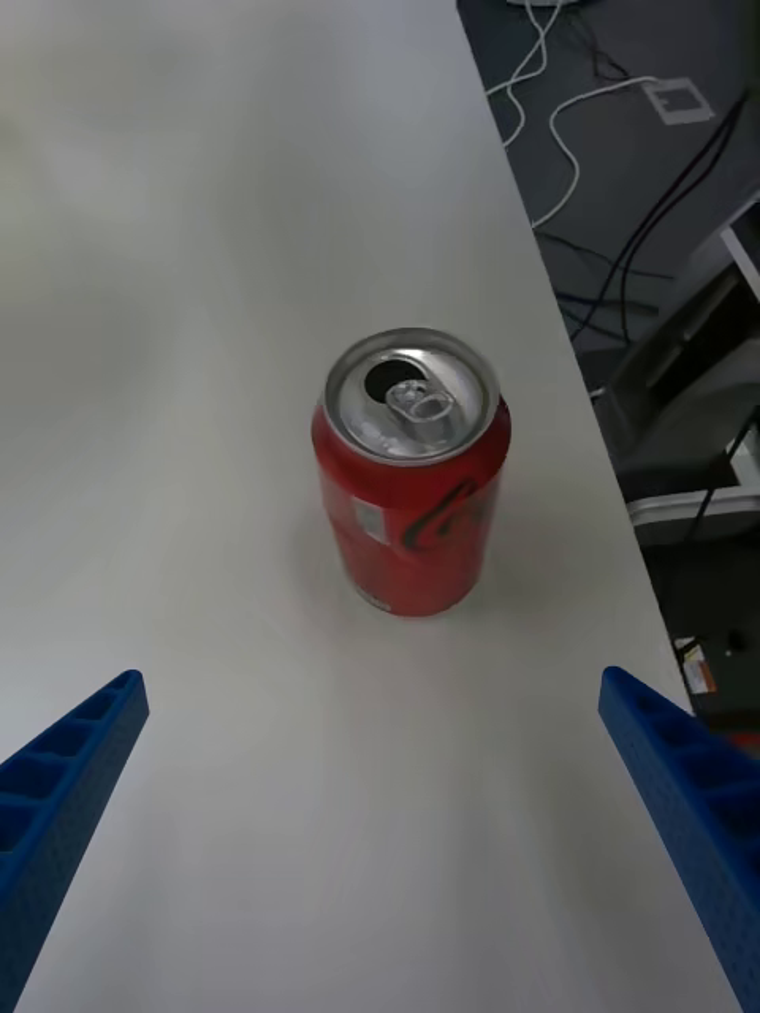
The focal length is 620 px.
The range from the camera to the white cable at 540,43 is 198 cm.
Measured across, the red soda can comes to 6 cm.
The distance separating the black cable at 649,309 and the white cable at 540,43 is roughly 121 cm.
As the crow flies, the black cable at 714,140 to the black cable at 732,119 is 10 cm.
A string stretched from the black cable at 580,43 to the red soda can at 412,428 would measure 240 cm.
